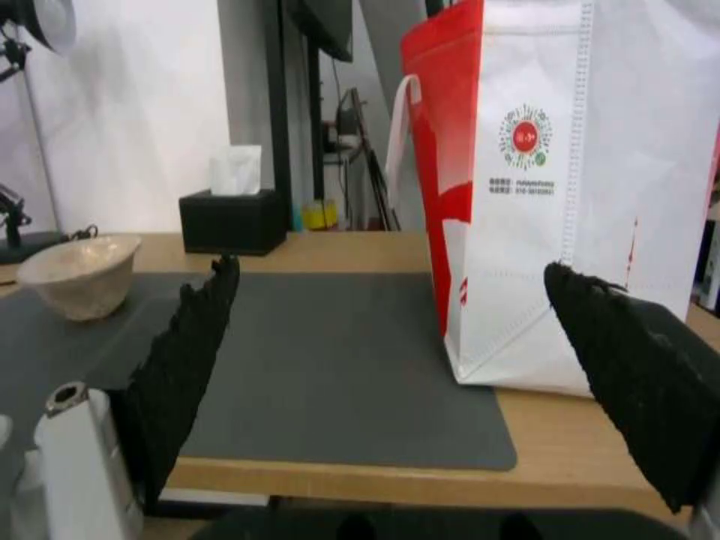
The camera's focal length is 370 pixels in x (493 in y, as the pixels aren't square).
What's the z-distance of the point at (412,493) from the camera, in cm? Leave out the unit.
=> 32
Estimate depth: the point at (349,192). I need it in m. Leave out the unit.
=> 2.33
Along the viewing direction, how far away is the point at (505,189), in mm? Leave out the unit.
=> 349
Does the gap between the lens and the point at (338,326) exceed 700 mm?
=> No.
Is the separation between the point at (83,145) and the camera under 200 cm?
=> Yes.
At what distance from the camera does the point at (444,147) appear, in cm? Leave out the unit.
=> 38
